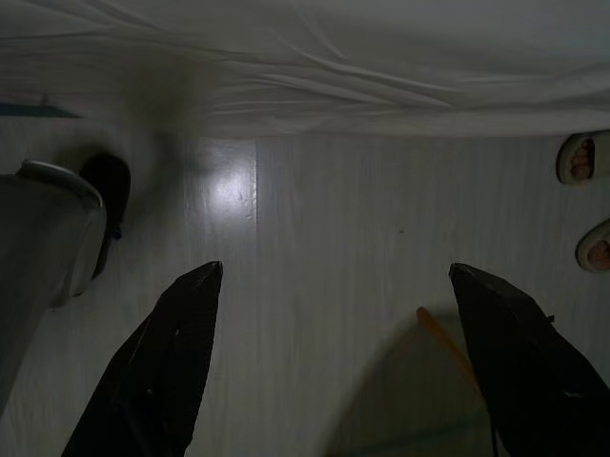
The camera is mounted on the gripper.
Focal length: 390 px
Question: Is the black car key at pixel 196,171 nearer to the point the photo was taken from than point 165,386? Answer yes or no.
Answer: I can't spot any black car key.

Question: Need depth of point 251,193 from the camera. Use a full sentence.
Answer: The estimated depth of point 251,193 from the camera is 63.6cm.

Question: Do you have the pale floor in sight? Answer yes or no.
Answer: Yes.

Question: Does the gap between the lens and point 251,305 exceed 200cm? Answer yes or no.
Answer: No.

